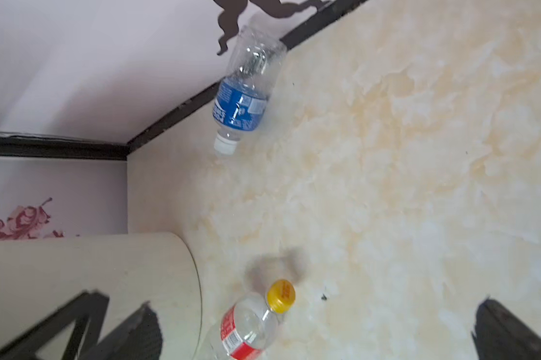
Q: Measured only along the gripper's pointing direction, how far away from the fingertips is the blue label at (242,99)? (Unit: cm) Tell me briefly.
A: The blue label at (242,99): 31.9 centimetres.
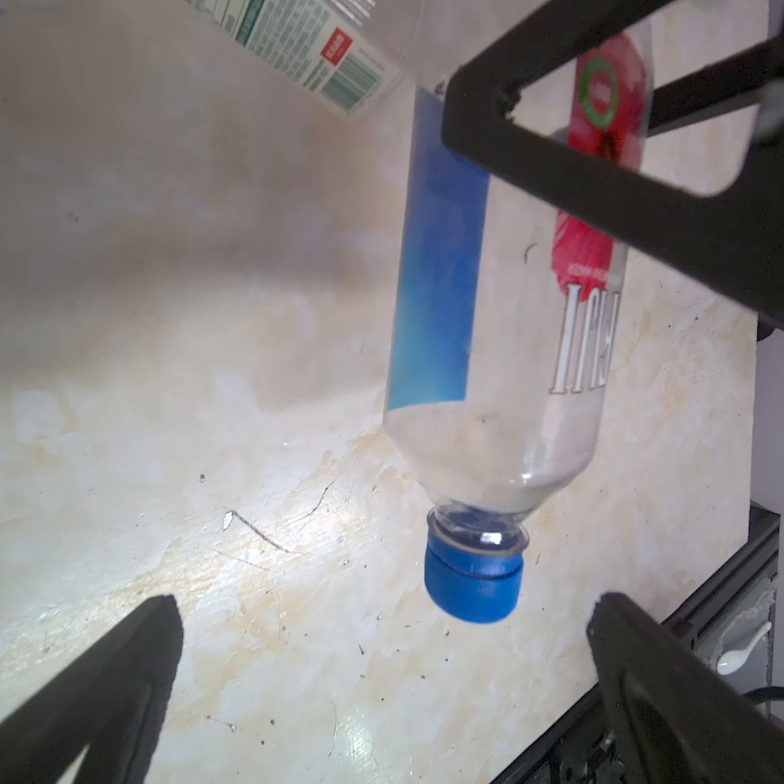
Q: Measured only along the gripper's pointing direction, how far away from the fingertips is the blue cap at (473,577)? (Unit: cm) Tell me briefly.
A: The blue cap at (473,577): 2.4 centimetres.
